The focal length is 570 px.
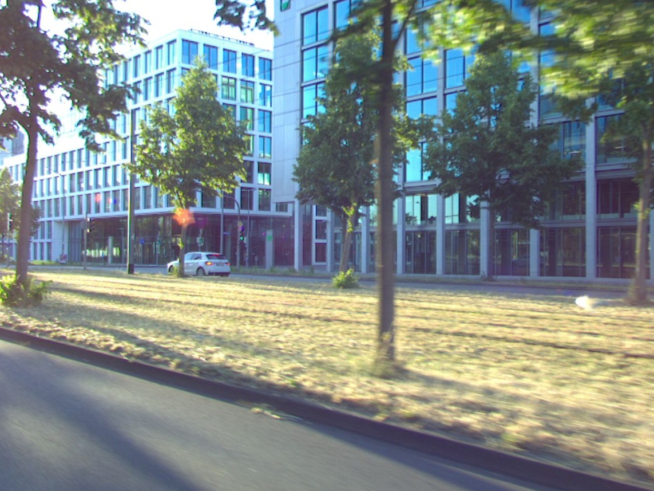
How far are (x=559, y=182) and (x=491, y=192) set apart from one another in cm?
366

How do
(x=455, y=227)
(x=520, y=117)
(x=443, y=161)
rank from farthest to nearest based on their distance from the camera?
1. (x=455, y=227)
2. (x=443, y=161)
3. (x=520, y=117)

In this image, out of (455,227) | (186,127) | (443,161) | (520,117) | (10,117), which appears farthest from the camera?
(455,227)

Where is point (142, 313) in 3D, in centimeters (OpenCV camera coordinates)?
(-410, 146, 1275)

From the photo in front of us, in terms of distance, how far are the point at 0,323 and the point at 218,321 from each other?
12.2 feet

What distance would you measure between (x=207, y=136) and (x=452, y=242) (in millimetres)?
25883

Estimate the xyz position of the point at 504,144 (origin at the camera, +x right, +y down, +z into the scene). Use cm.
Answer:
(886, -491, 2834)

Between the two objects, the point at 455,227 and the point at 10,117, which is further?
the point at 455,227

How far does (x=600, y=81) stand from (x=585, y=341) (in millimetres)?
4623

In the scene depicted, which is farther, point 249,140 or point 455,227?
point 455,227

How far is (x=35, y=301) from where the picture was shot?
1251 cm

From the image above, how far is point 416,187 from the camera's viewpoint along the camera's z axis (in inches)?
1826

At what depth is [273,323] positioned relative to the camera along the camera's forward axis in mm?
10645

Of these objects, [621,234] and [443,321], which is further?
[621,234]

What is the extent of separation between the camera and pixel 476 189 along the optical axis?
3021cm

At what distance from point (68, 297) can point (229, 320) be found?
800 centimetres

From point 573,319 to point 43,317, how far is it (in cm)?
1009

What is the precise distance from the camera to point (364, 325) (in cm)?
1026

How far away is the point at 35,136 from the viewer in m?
12.6

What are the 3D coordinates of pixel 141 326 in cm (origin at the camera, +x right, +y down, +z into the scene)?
(-317, 135, 977)

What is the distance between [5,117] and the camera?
1213 cm

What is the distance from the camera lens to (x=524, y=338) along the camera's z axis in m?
8.67

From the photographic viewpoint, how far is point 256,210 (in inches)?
2951
